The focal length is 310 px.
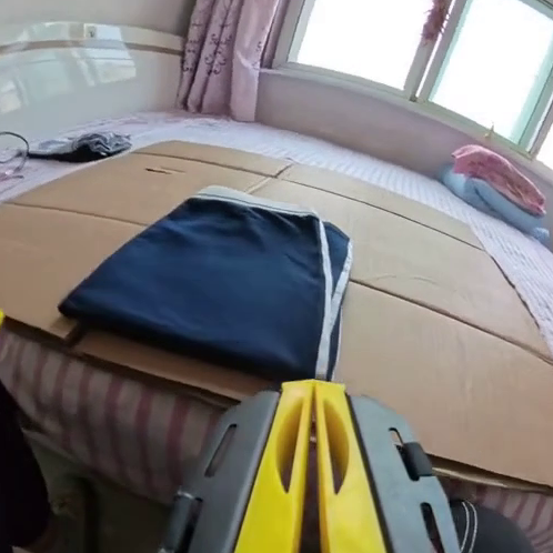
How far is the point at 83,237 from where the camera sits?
1.546 ft

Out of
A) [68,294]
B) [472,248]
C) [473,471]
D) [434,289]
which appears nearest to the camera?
[473,471]

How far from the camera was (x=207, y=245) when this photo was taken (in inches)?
17.48

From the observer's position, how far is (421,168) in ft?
7.12

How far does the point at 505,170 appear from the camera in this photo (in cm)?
163.0

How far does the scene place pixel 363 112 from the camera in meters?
2.14

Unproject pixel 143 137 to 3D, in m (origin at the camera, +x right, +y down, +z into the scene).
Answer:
(-0.574, -0.645, 1.305)

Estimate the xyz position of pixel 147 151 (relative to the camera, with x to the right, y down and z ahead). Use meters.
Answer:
(-0.446, -0.461, 1.053)

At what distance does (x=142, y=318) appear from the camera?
303 millimetres

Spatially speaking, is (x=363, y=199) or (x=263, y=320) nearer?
(x=263, y=320)

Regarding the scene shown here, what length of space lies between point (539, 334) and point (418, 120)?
6.819ft

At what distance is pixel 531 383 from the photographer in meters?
0.35

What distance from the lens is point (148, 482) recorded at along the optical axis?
320 mm

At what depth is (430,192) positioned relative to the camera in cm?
152.2

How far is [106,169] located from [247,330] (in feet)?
2.61

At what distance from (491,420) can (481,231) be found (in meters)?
1.14

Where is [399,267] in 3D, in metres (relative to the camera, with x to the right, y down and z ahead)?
(0.225, -0.026, 0.563)

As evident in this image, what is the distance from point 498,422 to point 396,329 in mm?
178

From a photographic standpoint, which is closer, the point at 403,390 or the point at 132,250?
the point at 403,390

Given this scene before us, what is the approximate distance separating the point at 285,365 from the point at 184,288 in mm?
154

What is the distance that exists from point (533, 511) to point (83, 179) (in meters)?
1.11

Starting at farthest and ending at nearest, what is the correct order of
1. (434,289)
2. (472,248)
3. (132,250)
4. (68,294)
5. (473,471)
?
(472,248) > (434,289) > (132,250) > (68,294) > (473,471)

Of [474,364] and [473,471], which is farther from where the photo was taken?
[474,364]
